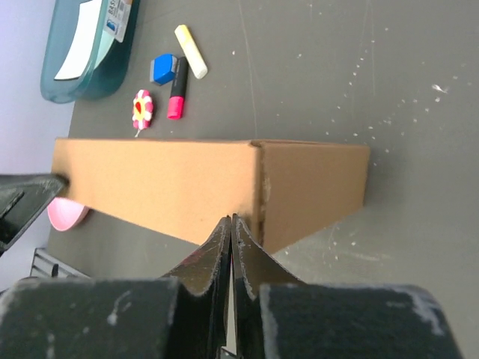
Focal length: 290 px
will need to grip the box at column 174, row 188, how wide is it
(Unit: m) 0.051 m, roughly.
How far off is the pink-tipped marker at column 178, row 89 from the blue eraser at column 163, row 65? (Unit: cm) I get 6.4 cm.
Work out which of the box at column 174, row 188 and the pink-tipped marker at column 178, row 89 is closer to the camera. The box is closer to the camera.
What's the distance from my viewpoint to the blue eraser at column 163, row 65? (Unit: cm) Looks like 49.8 cm.
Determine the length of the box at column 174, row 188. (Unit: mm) Maybe 285 mm.
